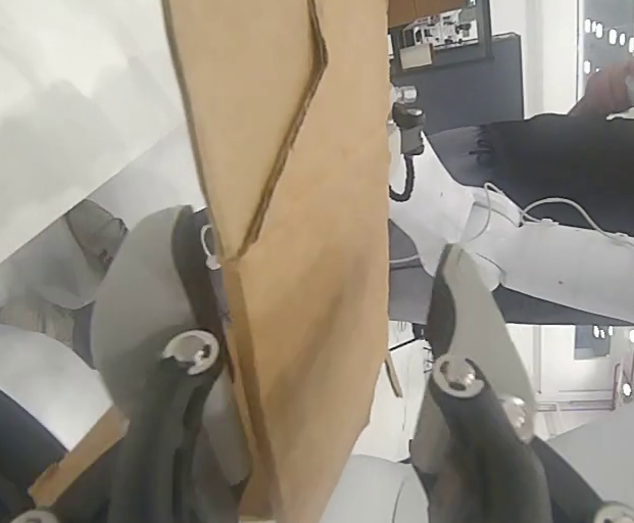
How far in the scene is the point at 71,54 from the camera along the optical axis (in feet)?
1.251

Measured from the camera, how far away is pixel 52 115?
1.176 ft

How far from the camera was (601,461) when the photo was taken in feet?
1.099

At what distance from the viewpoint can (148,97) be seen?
0.476m

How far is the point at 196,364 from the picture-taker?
89 millimetres

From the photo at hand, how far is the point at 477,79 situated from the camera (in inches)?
96.01

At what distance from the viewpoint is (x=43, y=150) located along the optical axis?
13.65 inches

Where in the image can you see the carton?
(297, 129)

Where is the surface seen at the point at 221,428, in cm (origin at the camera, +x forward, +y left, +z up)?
(9.1, 1.8, -3.1)

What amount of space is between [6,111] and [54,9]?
0.103 metres

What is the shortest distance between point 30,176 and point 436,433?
34.2cm

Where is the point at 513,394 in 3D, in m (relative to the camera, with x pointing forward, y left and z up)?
(0.090, -0.037, -0.025)

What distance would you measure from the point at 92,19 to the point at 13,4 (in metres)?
0.082

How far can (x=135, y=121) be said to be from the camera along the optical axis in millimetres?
451
